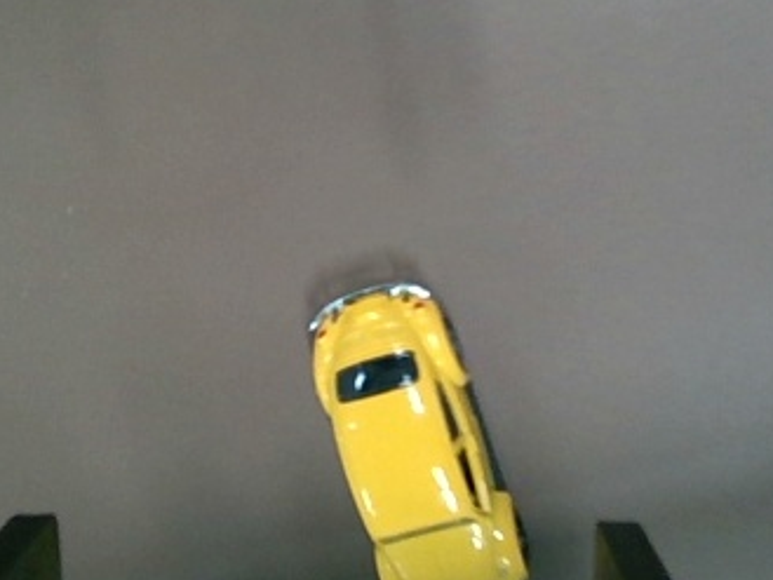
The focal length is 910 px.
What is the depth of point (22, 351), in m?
0.316
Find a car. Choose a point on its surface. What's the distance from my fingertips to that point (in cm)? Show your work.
Where the fingertips would meet: at (336, 541), depth ≈ 16.4 cm
Car: at (414, 475), depth ≈ 27.4 cm
Ahead = object depth − fingertip depth = 27.4 − 16.4 = 11.0 cm
Right of the fingertips ≈ 1.6 cm
Down from the fingertips ≈ 2.0 cm
Distance = √(ahead² + right² + down²) = √(11.0² + 1.6² + 2.0²) = 11.3 cm
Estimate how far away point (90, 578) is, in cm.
32.3
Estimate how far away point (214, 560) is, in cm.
31.6
